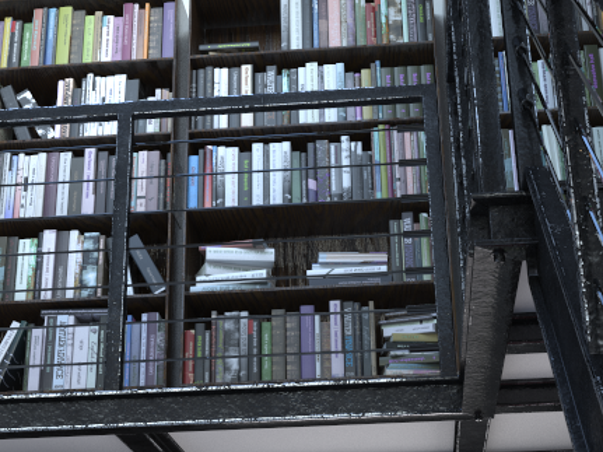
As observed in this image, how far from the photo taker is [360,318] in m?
3.87

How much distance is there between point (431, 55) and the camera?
427 centimetres

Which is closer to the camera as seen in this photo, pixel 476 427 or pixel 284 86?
pixel 476 427

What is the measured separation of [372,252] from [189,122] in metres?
0.76

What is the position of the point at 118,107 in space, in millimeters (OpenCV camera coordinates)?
(-515, -335, 3479)

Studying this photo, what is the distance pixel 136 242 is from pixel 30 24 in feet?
3.14

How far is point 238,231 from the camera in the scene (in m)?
4.22

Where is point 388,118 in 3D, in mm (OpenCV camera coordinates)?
(288, -358, 4099)

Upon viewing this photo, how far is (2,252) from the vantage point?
4.09 meters

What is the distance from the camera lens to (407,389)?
3110 mm

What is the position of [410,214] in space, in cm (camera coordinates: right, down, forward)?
(35, -4, 401)

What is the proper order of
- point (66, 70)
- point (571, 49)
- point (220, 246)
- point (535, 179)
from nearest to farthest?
point (571, 49)
point (535, 179)
point (220, 246)
point (66, 70)

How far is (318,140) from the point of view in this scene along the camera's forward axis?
412 cm

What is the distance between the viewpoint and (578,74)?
1520 mm

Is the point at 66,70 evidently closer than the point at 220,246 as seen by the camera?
No

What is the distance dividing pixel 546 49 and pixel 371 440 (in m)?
1.50

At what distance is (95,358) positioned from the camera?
3.92m

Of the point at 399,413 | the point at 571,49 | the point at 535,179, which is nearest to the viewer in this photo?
the point at 571,49

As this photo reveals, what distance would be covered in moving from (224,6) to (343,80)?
0.60 meters

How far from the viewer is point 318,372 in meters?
3.83

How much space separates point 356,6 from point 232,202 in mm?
844

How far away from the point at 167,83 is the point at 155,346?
1.02 m

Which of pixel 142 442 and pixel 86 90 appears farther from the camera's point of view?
pixel 86 90
